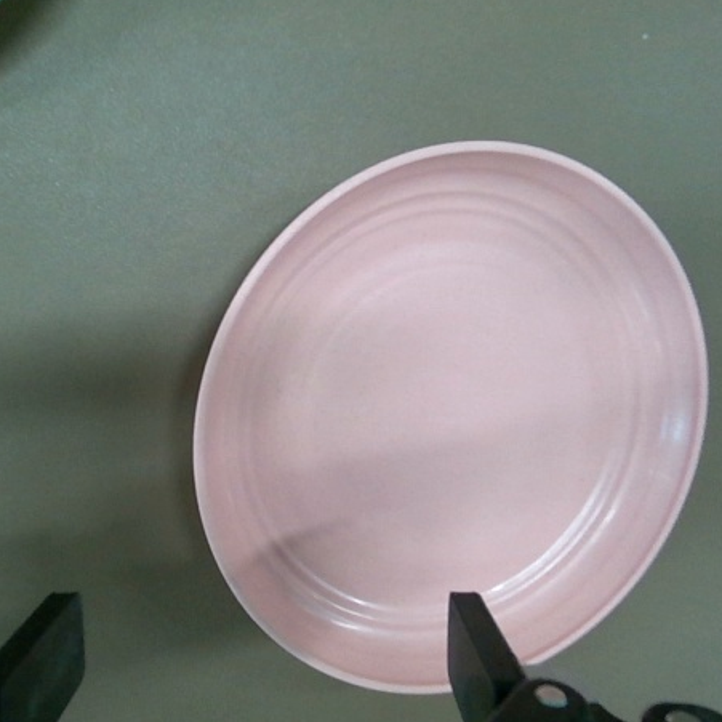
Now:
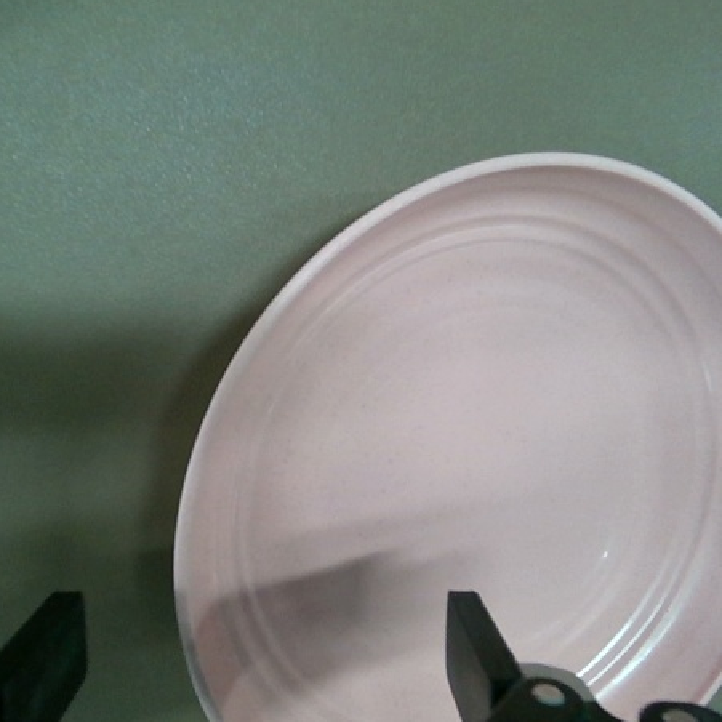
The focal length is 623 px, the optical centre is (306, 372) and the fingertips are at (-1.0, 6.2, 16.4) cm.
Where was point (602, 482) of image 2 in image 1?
[544, 405]
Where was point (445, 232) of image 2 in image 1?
[385, 211]
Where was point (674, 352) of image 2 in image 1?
[594, 292]
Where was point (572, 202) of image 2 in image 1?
[487, 177]
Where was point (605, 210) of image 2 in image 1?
[515, 182]
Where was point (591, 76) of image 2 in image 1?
[501, 72]
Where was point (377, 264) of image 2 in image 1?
[331, 241]
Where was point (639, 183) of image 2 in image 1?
[536, 159]
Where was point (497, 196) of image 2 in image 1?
[423, 178]
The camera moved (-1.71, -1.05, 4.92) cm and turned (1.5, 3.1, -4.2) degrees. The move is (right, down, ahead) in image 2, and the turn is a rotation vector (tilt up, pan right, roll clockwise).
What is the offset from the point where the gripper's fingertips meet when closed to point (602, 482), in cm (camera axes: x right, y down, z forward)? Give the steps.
Match in image 1: (544, 405)
Lens distortion: small
Corrected for the turn = (544, 405) rotated by (-1.5, -3.1, 4.2) degrees = (503, 436)
Parallax in x = 503 − 602 = -99 px
Pixels from centre = 503 − 306 = 197 px
Depth = (focal length × move right − pixels from centre × move ahead) / parallax = (623 × (-1.71) − 197 × 4.92) / (-99) = (-1065.33 − 969.24) / (-99) = -2034.57 / (-99) = 20.6 cm
Right of the camera = (x − centre x) × depth / focal length = (602 − 306) × 20.6 / 623 = 9.8 cm
Down from the camera = (y − centre y) × depth / focal length = (482 − 372) × 20.6 / 623 = 3.6 cm
Offset = (right, down, depth) − fingertips = (9.8, 3.6, 20.6) − (-1.0, 6.2, 16.4) = (10.8, -2.6, 4.2) cm
Between the fingers? no
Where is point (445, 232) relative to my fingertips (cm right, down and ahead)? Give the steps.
Match in image 1: (385, 211)
Lens distortion: small
Corrected for the turn = (385, 211) rotated by (-1.5, -3.1, 4.2) degrees = (361, 234)
Parallax in x = 361 − 445 = -84 px
Pixels from centre = 361 − 306 = 55 px
Depth = (focal length × move right − pixels from centre × move ahead) / parallax = (623 × (-1.71) − 55 × 4.92) / (-84) = (-1065.33 − 270.6) / (-84) = -1335.93 / (-84) = 15.9 cm
Right of the camera = (x − centre x) × depth / focal length = (445 − 306) × 15.9 / 623 = 3.5 cm
Down from the camera = (y − centre y) × depth / focal length = (232 − 372) × 15.9 / 623 = -3.6 cm
Offset = (right, down, depth) − fingertips = (3.5, -3.6, 15.9) − (-1.0, 6.2, 16.4) = (4.5, -9.8, -0.5) cm
Between the fingers? no
